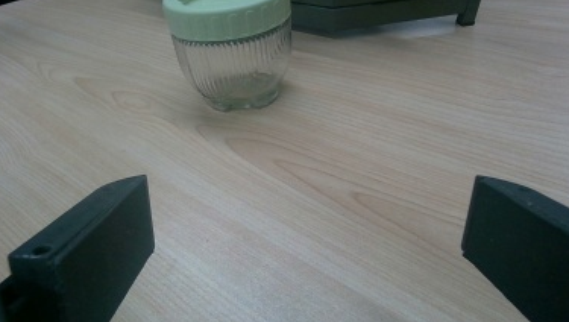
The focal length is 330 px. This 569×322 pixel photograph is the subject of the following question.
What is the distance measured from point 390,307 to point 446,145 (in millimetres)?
109

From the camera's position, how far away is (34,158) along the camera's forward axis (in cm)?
21.1

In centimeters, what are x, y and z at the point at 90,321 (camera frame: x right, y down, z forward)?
(-3.8, 3.1, 6.3)

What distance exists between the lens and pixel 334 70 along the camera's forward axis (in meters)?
0.27

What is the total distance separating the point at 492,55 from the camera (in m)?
0.27

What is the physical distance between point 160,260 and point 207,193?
1.70 inches

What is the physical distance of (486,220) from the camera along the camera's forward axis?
0.09 m

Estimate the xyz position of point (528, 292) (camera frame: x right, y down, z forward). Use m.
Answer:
(0.055, 0.029, 0.075)

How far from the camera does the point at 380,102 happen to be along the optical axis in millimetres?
231

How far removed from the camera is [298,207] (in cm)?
16.7

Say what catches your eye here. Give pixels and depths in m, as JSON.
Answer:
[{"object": "jar", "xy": [231, 43], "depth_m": 0.188}]

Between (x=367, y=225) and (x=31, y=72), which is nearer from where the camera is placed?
(x=367, y=225)

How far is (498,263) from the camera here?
0.08 meters

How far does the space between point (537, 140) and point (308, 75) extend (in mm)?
158

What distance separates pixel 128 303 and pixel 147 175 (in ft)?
0.26

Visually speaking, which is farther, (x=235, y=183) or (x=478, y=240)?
(x=235, y=183)

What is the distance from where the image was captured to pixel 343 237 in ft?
0.50

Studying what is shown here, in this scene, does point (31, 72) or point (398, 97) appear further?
point (31, 72)
